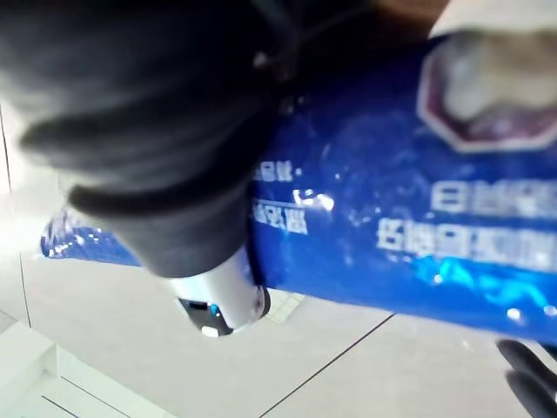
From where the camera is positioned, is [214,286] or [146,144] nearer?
[146,144]

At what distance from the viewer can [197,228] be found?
7.9cm

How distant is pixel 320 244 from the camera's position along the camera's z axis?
0.252 feet

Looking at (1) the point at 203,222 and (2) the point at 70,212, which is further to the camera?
(2) the point at 70,212

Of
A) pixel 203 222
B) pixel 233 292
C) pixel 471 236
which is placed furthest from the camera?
pixel 233 292

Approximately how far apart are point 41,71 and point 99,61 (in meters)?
0.012

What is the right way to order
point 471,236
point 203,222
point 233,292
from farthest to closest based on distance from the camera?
point 233,292, point 203,222, point 471,236

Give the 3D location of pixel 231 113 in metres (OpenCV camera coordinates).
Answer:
(-0.010, -0.026, 0.065)

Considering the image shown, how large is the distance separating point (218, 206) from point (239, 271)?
0.033 m

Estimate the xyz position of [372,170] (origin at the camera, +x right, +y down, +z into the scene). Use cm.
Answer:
(2.4, -1.2, 6.2)

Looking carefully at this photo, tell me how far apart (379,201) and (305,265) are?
0.032m

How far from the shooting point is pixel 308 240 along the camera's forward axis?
0.260 ft

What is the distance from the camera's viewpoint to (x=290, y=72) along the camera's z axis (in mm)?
69

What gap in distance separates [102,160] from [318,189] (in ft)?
0.178

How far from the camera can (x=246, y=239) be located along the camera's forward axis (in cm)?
9.4

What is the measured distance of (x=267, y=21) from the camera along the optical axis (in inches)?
2.38

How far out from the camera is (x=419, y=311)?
0.217 feet

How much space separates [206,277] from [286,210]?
0.129 feet

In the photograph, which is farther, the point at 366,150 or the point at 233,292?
the point at 233,292

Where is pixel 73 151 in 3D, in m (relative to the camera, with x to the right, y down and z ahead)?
(-0.046, -0.016, 0.063)

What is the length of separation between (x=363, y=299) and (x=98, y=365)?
122.0 cm

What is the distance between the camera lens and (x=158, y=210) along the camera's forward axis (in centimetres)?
7.3

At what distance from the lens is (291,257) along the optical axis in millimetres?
87
